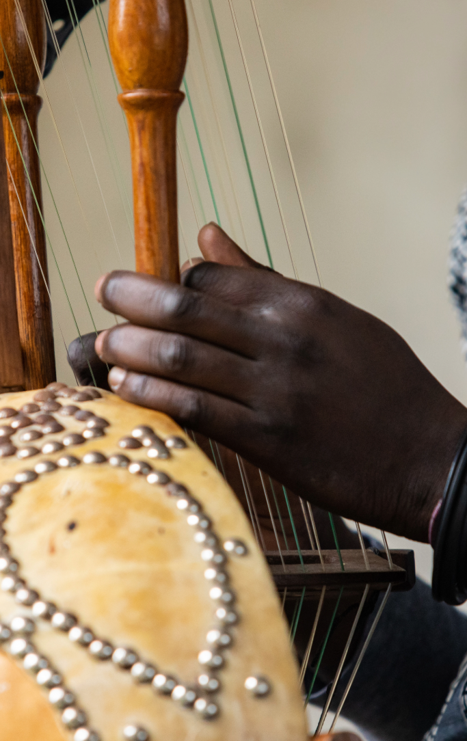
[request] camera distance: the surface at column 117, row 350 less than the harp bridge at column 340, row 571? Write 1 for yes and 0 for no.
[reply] 1
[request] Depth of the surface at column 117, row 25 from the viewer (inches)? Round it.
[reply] 13 in
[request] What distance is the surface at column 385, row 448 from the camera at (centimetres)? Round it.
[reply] 37 cm
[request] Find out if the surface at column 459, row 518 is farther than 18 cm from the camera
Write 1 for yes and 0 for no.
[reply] 1
